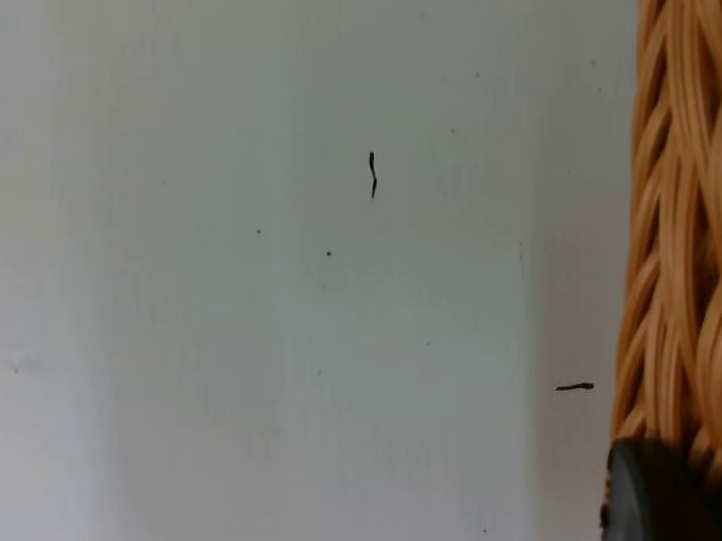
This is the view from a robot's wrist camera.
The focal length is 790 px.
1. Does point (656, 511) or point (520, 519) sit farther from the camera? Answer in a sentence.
Of point (656, 511) and point (520, 519), the more remote from the camera is point (520, 519).
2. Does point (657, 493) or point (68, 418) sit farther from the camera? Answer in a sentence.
Of point (657, 493) and point (68, 418), the more remote from the camera is point (68, 418).
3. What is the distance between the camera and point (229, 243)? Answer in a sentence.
Point (229, 243) appears at a camera distance of 8.9 inches.
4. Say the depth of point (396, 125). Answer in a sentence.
Seen from the camera, point (396, 125) lies at a depth of 9.3 inches.
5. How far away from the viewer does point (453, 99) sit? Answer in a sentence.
Point (453, 99) sits 9.4 inches from the camera.
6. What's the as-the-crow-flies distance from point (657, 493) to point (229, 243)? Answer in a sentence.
The Euclidean distance from point (657, 493) to point (229, 243) measures 6.0 inches.
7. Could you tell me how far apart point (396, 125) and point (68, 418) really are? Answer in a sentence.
Going straight from point (396, 125) to point (68, 418) covers 4.9 inches.
